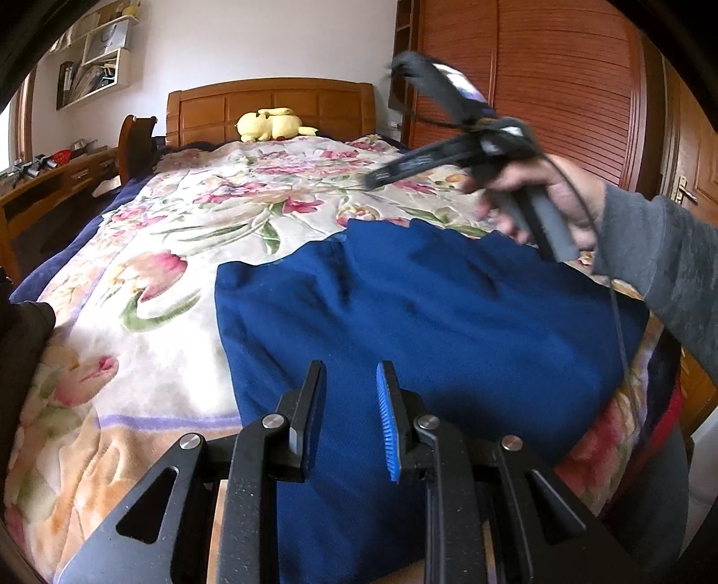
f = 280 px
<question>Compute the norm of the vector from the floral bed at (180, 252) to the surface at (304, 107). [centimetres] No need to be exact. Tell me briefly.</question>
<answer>Straight line: 163 cm.</answer>
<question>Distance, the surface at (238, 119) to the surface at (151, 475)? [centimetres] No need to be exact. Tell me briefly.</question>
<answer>It comes to 189 cm.</answer>
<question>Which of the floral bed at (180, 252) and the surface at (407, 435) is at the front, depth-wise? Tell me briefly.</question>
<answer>It looks like the surface at (407, 435) is nearer.</answer>
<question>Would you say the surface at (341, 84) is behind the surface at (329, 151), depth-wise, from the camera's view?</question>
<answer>yes</answer>
